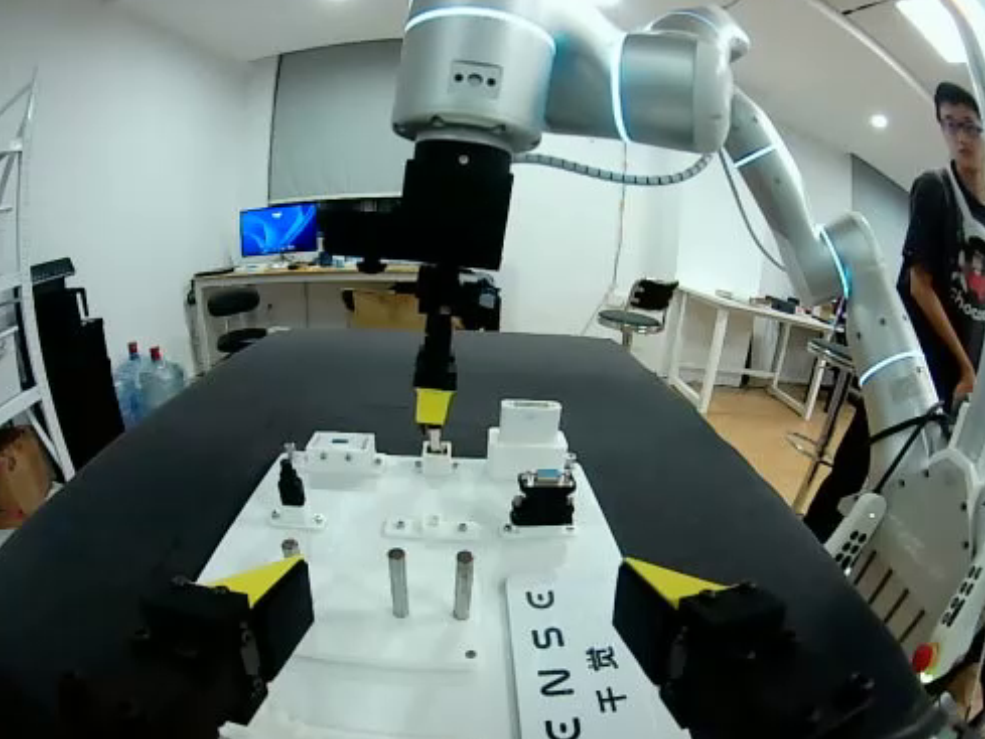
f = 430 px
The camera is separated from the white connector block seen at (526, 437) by 31.6 cm.
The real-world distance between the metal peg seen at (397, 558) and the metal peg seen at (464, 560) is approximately 2.9 cm.
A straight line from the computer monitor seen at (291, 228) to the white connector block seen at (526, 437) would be 297.9 cm long.
